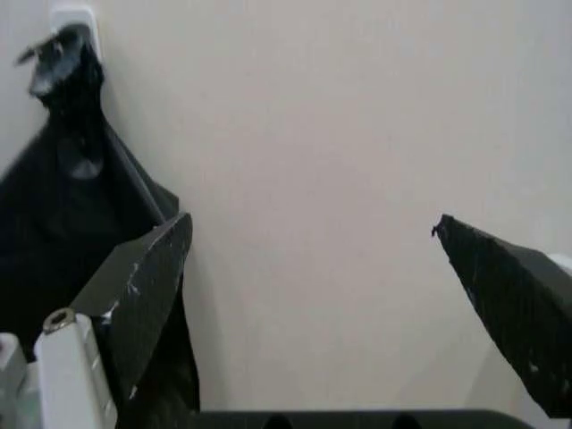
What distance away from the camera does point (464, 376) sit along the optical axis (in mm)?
433

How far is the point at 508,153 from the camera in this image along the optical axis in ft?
1.24

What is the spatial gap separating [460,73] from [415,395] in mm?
348

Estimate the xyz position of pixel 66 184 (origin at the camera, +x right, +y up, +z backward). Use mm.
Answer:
(-259, 28, -343)

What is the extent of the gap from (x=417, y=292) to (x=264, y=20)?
339 mm

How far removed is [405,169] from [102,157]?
374 millimetres

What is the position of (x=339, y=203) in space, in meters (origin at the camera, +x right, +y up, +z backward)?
(0.074, 0.013, -0.383)

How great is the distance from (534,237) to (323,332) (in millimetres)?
310

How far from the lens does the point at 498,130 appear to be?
371 mm

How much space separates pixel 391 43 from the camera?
35.1cm

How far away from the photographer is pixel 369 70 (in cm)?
35.6

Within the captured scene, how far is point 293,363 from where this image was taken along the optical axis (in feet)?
1.38

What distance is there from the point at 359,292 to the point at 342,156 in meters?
0.14

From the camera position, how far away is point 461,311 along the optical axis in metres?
0.41

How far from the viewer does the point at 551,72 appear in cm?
36.0

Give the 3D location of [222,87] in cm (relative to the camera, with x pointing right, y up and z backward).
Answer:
(-7.5, 11.8, -35.4)

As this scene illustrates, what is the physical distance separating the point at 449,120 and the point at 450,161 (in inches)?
1.57

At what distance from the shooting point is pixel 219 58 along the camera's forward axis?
0.35 m
